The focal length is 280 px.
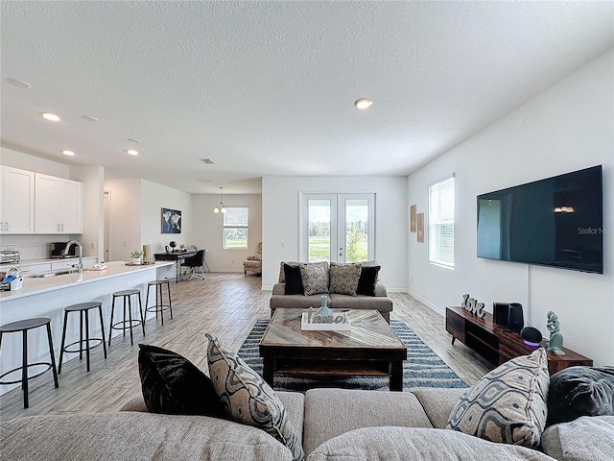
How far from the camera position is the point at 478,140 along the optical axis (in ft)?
11.7

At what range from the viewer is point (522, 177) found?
279 cm

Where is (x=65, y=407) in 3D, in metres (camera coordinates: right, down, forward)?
(-1.81, 1.32, 2.13)

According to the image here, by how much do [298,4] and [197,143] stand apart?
2.90 m

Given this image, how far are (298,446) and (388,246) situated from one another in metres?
5.62

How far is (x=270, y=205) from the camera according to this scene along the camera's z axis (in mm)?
6332

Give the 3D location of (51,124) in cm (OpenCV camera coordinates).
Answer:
(-298, -124, 331)

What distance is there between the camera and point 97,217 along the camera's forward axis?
18.0ft

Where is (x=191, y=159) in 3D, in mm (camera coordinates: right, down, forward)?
(-2032, -1240, 4996)

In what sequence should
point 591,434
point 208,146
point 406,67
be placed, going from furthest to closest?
point 208,146 → point 406,67 → point 591,434

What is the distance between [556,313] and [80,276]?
4626 millimetres

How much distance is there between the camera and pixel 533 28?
1.74m

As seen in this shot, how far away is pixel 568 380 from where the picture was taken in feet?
3.24

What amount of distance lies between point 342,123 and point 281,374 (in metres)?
2.68

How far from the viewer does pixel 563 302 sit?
2.33 meters

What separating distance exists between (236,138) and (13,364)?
3.18 metres

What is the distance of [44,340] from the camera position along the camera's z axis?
2705 mm

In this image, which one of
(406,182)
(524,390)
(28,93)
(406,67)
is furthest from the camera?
(406,182)

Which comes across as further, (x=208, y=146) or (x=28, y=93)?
(x=208, y=146)

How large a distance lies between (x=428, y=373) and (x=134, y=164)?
18.9 feet

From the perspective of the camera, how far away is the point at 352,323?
279 cm

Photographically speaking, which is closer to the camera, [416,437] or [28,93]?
[416,437]

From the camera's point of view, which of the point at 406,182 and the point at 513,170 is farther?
the point at 406,182
